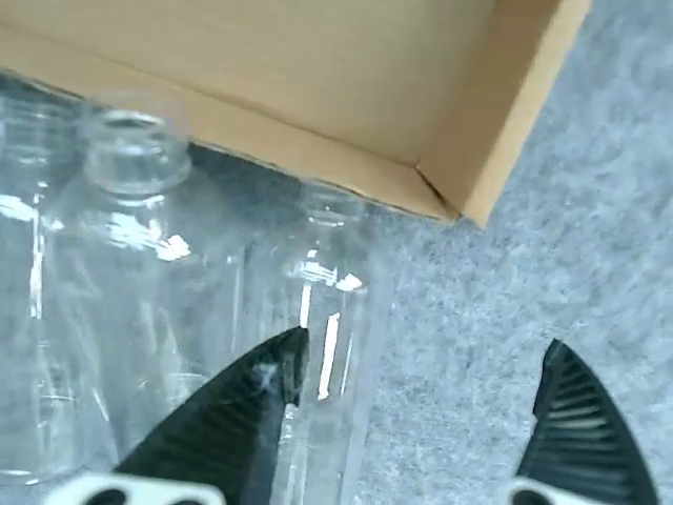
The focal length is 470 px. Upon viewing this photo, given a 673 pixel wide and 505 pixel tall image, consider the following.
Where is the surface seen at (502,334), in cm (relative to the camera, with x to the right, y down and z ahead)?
(5.1, 2.7, 15.8)

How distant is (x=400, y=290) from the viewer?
0.15 meters

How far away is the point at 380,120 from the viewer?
131mm

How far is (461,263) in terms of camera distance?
0.487ft

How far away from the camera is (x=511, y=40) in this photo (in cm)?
10.1

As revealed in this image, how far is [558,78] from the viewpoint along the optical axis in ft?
0.42

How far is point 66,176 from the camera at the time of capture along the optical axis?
141 millimetres

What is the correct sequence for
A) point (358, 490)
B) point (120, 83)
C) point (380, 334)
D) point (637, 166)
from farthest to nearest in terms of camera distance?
point (358, 490) → point (380, 334) → point (637, 166) → point (120, 83)

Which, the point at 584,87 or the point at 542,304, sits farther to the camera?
the point at 542,304

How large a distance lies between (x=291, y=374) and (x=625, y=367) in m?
0.12

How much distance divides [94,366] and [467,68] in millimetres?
149

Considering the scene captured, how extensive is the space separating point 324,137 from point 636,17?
0.283 ft

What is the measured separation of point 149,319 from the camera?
0.16 m

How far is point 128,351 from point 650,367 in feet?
0.58

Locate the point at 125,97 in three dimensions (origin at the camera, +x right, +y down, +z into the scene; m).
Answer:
(-0.050, -0.035, 0.107)

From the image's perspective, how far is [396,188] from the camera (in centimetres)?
11.2

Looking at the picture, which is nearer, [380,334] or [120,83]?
[120,83]
